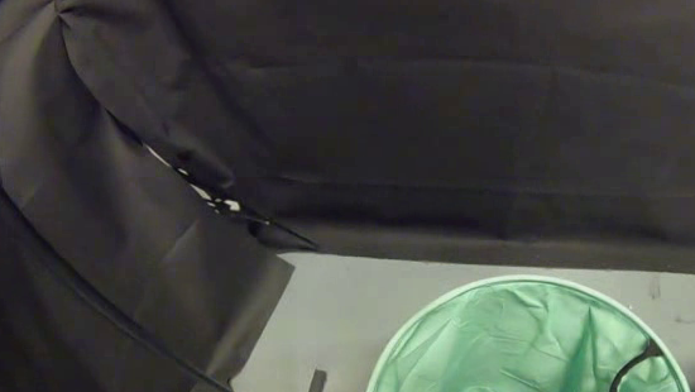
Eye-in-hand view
The spot at (431, 57) closer than the spot at (549, 27)?
no
Distance of the spot at (292, 234) from the lens (metres)? No need to be exact. Number only.
0.98
Let me know the depth of the spot at (142, 357). In metres, please. No need to be exact. Number only.
0.70
How far does the spot at (421, 144) lie from the point of view of this shot (metres)? No need to be exact. Number only.
0.74
Distance from the spot at (431, 57) to the spot at (549, 27) (metres)? No need to be exact. Number only.
0.19
what is distance of the spot at (269, 161) to the camera
In metres, please. No need to be exact. Number only.
0.82
Compute the depth of the spot at (348, 196) in camera coordinates. In metres, please. No need to be exact. Number only.
0.87
